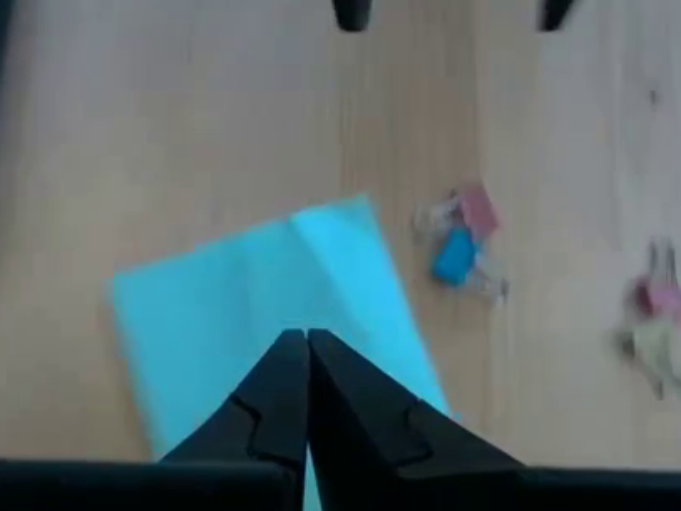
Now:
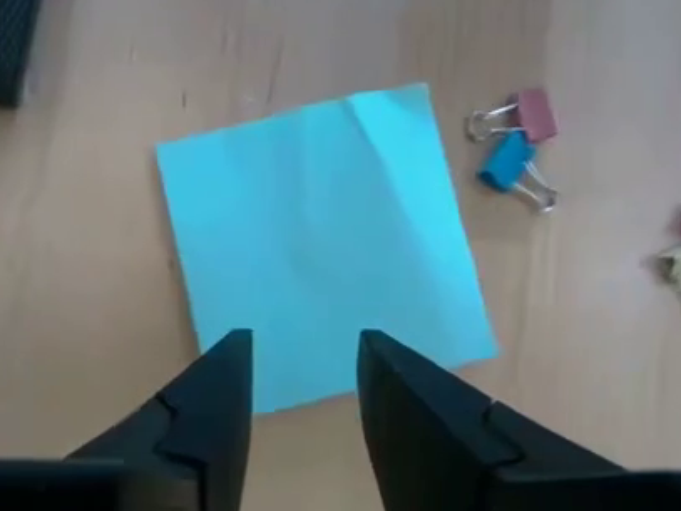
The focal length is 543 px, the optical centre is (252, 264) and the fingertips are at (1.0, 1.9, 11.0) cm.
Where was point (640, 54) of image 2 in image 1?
[570, 141]
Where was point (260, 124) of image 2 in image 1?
[207, 249]
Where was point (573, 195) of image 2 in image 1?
[523, 282]
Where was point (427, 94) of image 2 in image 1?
[368, 204]
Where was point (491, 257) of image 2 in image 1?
[449, 352]
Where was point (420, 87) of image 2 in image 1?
[361, 198]
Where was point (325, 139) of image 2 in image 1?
[271, 256]
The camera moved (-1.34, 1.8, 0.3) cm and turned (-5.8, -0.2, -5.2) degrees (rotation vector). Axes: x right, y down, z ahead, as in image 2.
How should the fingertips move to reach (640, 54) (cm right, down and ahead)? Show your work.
Same point in image 1: (570, 141)
Lens distortion: small
Without the rotation = (570, 141) rotated by (5.8, 0.2, 5.2) degrees = (594, 112)
Parallax in y = 112 − 54 = 58 px
Pixels from centre = 112 − 264 = -152 px
Depth = (focal length × move down − pixels from centre × move ahead) ÷ parallax = (543 × 1.8 − (-152) × 0.3) ÷ 58 = (977.4 − (-45.6)) ÷ 58 = 1023 ÷ 58 = 17.6 cm
Right of the camera ≈ 12.8 cm
Down from the camera ≈ -6.9 cm
Offset = (right, down, depth) − fingertips = (12.8, -6.9, 17.6) − (1.0, 1.9, 11.0) = (11.8, -8.8, 6.6) cm
If I closed now, would that point be between the fingertips? no
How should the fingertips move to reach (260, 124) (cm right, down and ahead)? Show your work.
Same point in image 1: (207, 249)
Lens distortion: small
Without the rotation = (207, 249) rotated by (5.8, 0.2, 5.2) degrees = (213, 190)
Parallax in y = 190 − 124 = 66 px
Pixels from centre = 190 − 264 = -74 px
Depth = (focal length × move down − pixels from centre × move ahead) ÷ parallax = (543 × 1.8 − (-74) × 0.3) ÷ 66 = (977.4 − (-22.2)) ÷ 66 = 999.6 ÷ 66 = 15.1 cm
Right of the camera = (x − centre x) × depth ÷ focal length = (260 − 252) × 15.1 ÷ 543 = 0.2 cm
Down from the camera = (y − centre y) × depth ÷ focal length = (124 − 264) × 15.1 ÷ 543 = -3.9 cm
Offset = (right, down, depth) − fingertips = (0.2, -3.9, 15.1) − (1.0, 1.9, 11.0) = (-0.8, -5.8, 4.1) cm
If I closed now, would that point be between the fingertips? no
